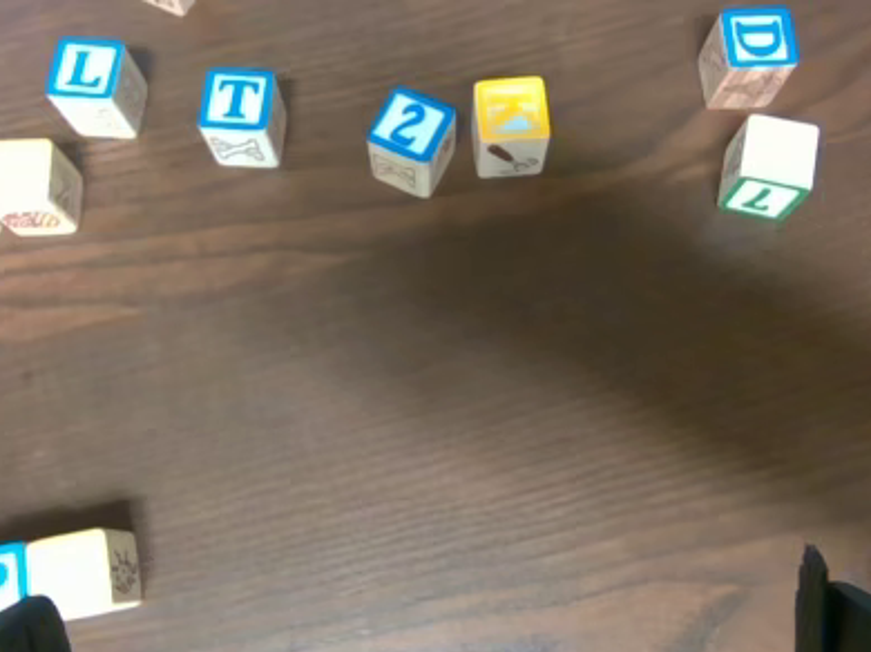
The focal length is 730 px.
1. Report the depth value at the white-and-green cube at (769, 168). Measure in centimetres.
30.0 centimetres
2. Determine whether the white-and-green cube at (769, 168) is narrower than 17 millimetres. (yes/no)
no
